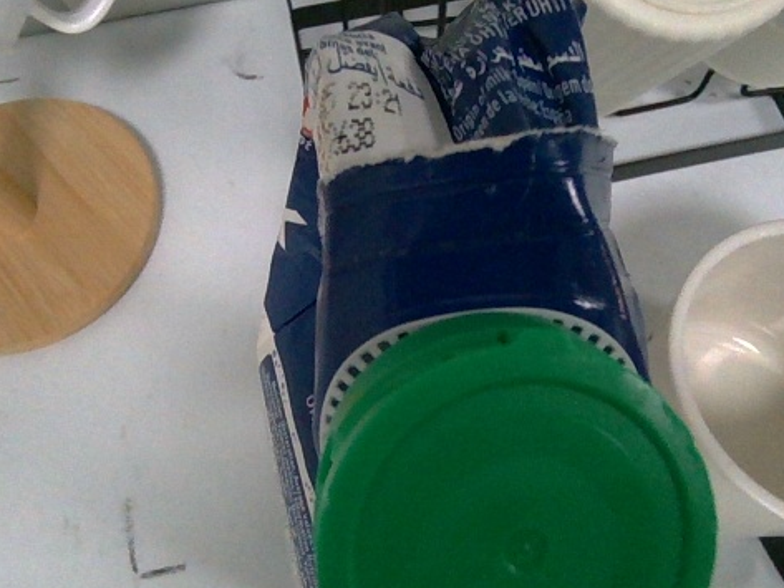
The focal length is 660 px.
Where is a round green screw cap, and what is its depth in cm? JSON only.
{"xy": [514, 524], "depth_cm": 5.8}
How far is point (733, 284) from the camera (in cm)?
22.8
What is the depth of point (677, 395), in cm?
18.4
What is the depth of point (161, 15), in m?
0.348
